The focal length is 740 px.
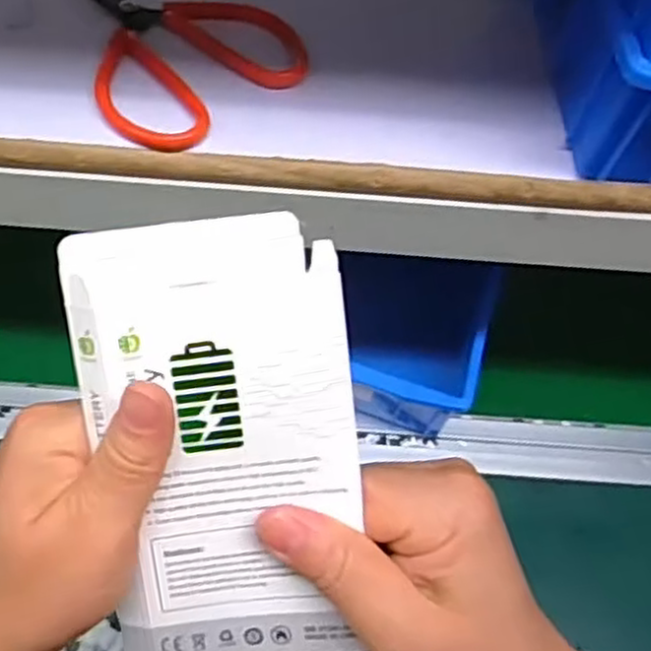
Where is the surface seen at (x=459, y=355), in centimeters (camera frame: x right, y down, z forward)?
(8.8, 2.0, 50.9)

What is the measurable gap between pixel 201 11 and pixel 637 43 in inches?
7.58

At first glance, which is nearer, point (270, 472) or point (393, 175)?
point (270, 472)

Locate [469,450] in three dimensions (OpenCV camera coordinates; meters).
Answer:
(0.096, 0.085, 0.515)

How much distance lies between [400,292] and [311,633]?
0.951 ft

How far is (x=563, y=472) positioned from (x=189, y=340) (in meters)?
0.37

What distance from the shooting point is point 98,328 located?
21.8cm

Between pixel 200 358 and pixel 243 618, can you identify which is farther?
pixel 243 618

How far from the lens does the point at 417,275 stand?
1.662 feet

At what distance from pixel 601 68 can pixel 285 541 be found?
0.738ft

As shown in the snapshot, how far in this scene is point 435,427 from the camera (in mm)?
503

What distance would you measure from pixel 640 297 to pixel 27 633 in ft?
1.60

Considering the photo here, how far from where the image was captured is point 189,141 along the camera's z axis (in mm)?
316

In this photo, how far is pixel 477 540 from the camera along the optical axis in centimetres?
24.4

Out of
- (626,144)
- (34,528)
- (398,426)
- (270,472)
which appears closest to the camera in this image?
(34,528)

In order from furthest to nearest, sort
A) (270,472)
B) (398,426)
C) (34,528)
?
1. (398,426)
2. (270,472)
3. (34,528)

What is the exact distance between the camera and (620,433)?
0.54 meters

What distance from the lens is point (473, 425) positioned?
0.53 meters

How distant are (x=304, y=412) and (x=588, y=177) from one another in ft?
0.59

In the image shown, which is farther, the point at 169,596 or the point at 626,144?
the point at 626,144

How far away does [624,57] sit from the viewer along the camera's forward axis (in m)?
0.29

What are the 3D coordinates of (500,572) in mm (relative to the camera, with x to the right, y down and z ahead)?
(56, 80, 247)

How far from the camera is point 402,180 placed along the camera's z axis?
0.33m
